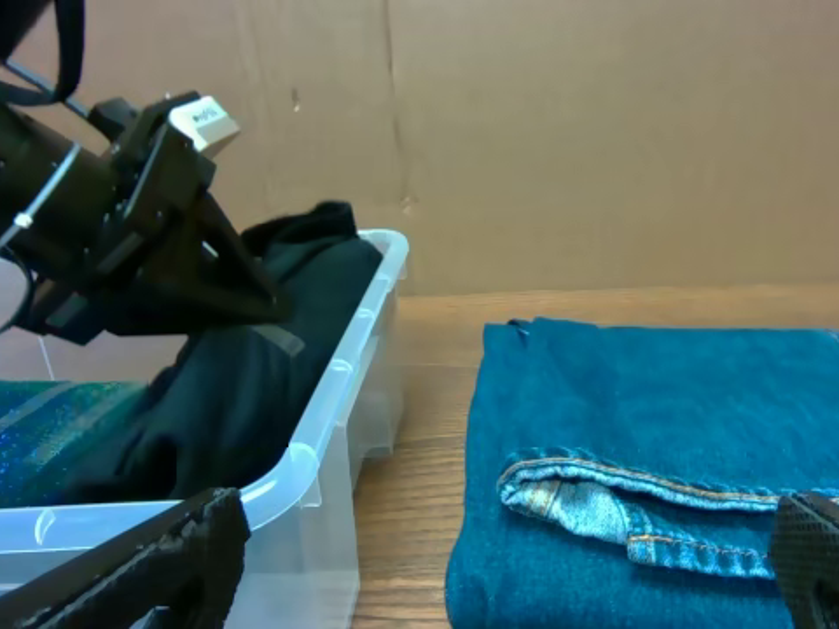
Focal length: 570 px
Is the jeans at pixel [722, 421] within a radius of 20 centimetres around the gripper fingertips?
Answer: nope
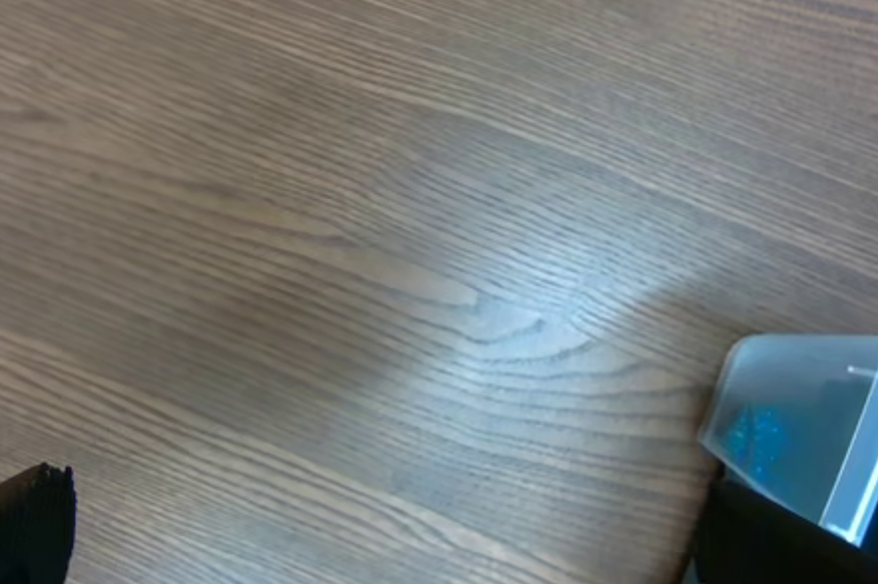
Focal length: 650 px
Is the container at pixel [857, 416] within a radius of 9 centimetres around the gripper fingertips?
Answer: nope
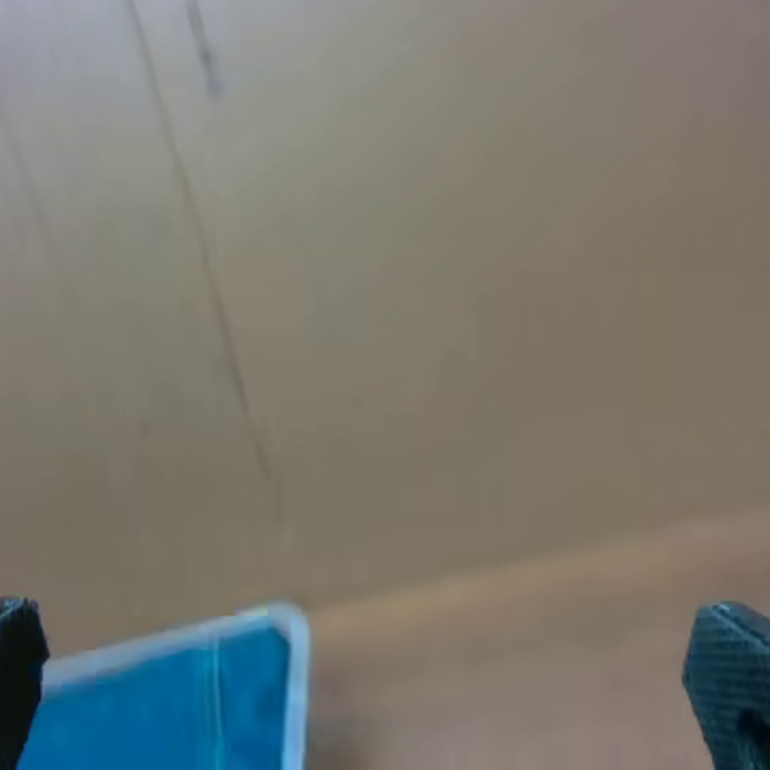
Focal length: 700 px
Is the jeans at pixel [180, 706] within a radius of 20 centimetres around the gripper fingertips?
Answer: nope
